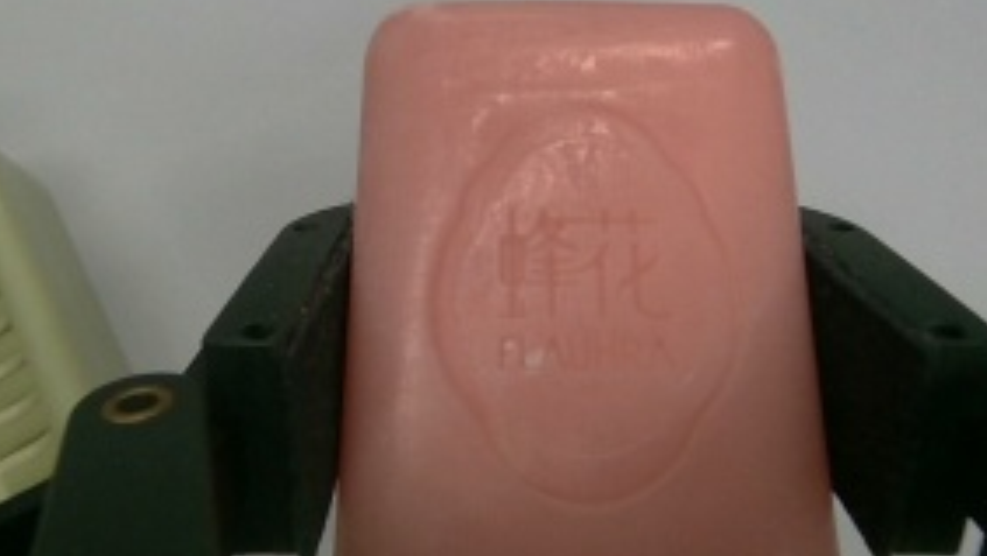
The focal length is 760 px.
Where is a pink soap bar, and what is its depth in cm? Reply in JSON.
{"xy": [582, 473], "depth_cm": 6.9}
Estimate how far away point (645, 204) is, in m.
0.07
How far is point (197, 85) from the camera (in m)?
0.21
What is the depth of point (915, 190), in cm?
19.7
